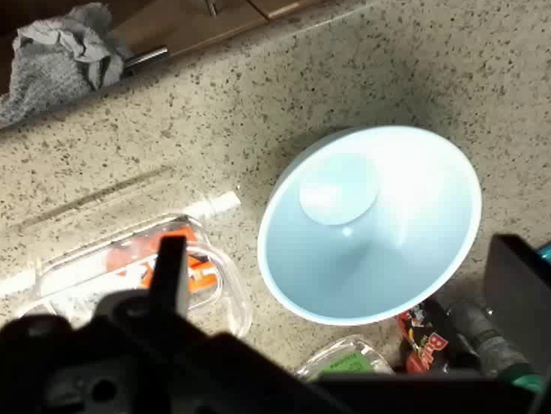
From the camera's viewpoint, is point [449, 127] closer in than point [184, 403]?

no

Taking 0.042 meters as the threshold, is point [296, 405] beyond it from the camera?

yes

How far is point [449, 127] away from point [12, 129] (m)? Just the number.

0.374

Distance of point [296, 405] relative to point [49, 99] (m)? Just the number.

0.461

